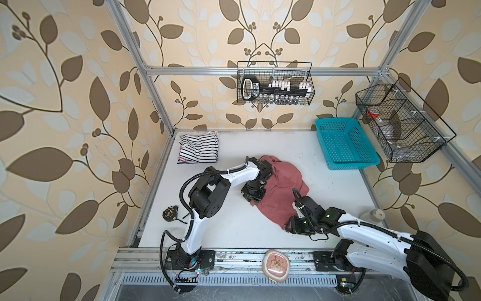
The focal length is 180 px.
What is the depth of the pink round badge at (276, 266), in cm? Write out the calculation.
Actual size ≈ 10.8 cm
Opposite edges: (262, 266), (290, 266)
Size in pixels = 290 − 262 = 28 px
Distance = focal length × actual size ÷ size in pixels = 180 × 10.8 ÷ 28 = 69.4 cm
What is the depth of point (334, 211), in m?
0.62
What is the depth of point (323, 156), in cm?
110.8
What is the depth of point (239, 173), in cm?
61.4
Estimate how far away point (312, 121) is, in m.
1.19
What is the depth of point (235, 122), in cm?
121.4
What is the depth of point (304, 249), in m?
0.79
